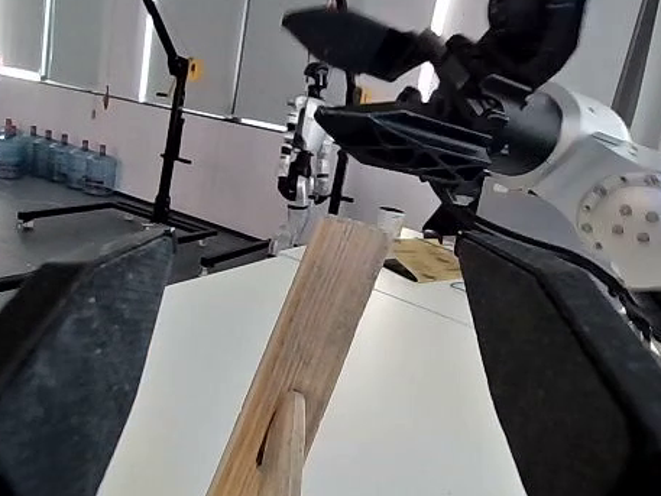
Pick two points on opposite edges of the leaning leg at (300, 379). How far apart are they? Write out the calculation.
Actual size ≈ 2.6 cm
Edge pixels: (259, 363), (331, 392)
Apparent size = √((331 - 259)² + (392 - 363)²) = 78 px
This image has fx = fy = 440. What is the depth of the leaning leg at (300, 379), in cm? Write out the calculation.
Distance = focal length · actual size / apparent size = 440 · 2.6 / 78 = 14.7 cm
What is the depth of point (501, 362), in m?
0.079
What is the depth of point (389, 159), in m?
0.170
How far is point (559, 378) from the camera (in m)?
0.062
